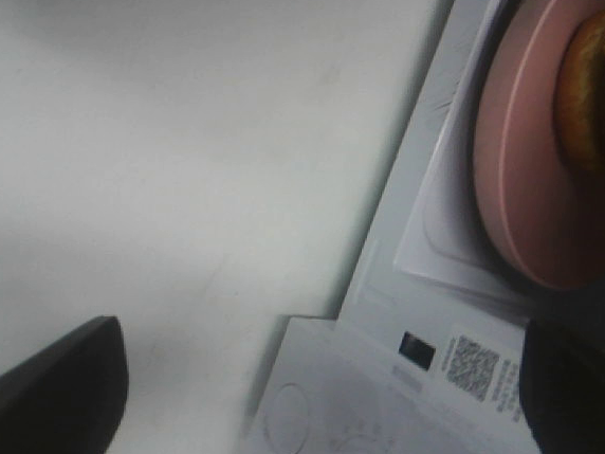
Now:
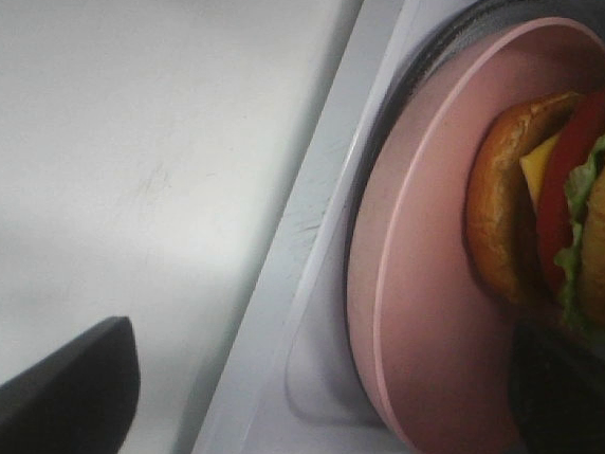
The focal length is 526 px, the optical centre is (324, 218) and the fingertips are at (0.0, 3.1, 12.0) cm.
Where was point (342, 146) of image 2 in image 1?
[467, 44]
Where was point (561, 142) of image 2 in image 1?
out of view
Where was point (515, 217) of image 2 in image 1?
[596, 97]
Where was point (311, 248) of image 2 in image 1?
[444, 119]
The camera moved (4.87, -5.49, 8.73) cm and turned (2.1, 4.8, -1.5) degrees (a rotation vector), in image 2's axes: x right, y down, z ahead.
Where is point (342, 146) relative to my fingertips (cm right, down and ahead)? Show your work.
Same point in image 1: (467, 44)
Lens distortion: small
Corrected for the turn = (467, 44) rotated by (-2.1, -4.8, 1.5) degrees = (423, 71)
Shift in x = 423 - 342 = 81 px
Pixels from centre = 423 - 324 = 99 px
Depth = (focal length · move right - pixels from centre · move ahead) / shift = (526 · 4.87 - 99 · 8.73) / 81 = (2561.62 - 864.27) / 81 = 1697.35 / 81 = 21.0 cm
Right of the camera = (x - centre x) · depth / focal length = (342 - 324) · 21.0 / 526 = 0.7 cm
Down from the camera = (y - centre y) · depth / focal length = (146 - 218) · 21.0 / 526 = -2.9 cm
Offset = (right, down, depth) - fingertips = (0.7, -2.9, 21.0) - (0.0, 3.1, 12.0) = (0.7, -6.0, 9.0) cm
Is that point where the fingertips would close? no
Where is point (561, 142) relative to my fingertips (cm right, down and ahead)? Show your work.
Same point in image 1: out of view, so can't triangulate
Depth ≈ 21.5 cm
Right of the camera = (x - centre x) · depth / focal length = (561 - 324) · 21.5 / 526 = 9.7 cm
Down from the camera = (y - centre y) · depth / focal length = (142 - 218) · 21.5 / 526 = -3.1 cm
Offset = (right, down, depth) - fingertips = (9.7, -3.1, 21.5) - (0.0, 3.1, 12.0) = (9.7, -6.2, 9.5) cm
Is that point where the fingertips would close? no
